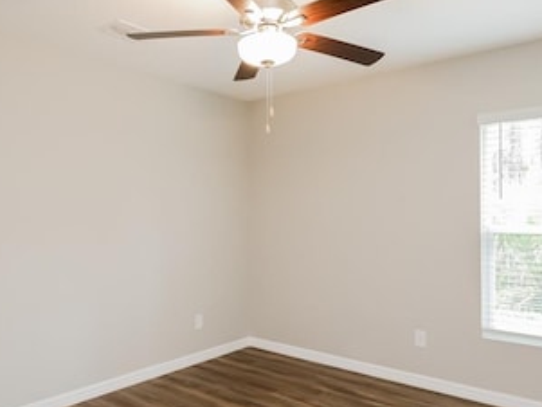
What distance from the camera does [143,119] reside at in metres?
4.05

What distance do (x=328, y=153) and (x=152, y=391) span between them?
2.53 meters

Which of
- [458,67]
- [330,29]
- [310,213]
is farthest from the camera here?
[310,213]

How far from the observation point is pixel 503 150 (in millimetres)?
3688

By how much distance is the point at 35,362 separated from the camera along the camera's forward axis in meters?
3.23

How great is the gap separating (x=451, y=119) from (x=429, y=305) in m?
1.44

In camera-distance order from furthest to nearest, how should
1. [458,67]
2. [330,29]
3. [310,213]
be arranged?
[310,213] → [458,67] → [330,29]

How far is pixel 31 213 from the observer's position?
3.26 meters

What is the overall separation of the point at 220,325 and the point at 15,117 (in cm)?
265

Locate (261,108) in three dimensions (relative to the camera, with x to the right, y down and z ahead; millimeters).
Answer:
(-113, -953, 5064)

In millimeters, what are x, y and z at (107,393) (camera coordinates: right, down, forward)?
(-1269, 1464, 3630)

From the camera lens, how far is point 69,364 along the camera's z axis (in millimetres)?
3439

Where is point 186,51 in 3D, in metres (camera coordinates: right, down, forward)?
(-0.62, -1.08, 3.53)

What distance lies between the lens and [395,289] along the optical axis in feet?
13.5

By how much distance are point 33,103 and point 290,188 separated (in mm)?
2418

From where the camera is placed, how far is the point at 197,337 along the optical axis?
14.7 ft

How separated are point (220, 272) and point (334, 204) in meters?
1.28

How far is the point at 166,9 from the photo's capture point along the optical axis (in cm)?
283

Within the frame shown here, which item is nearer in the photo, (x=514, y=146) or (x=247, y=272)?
(x=514, y=146)

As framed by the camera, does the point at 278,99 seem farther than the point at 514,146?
Yes

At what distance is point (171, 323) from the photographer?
14.0 feet

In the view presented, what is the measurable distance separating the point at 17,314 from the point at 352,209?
2.79m

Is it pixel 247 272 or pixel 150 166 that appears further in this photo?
pixel 247 272
